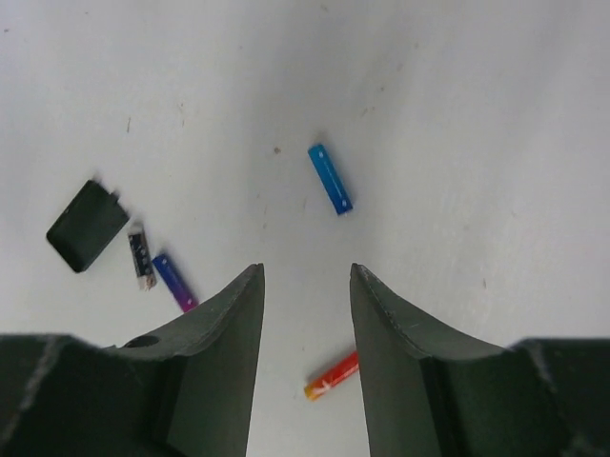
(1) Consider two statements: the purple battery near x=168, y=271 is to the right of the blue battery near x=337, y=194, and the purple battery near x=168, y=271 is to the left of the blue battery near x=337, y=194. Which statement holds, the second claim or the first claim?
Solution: the second claim
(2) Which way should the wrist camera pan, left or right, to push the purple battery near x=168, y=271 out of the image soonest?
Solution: right
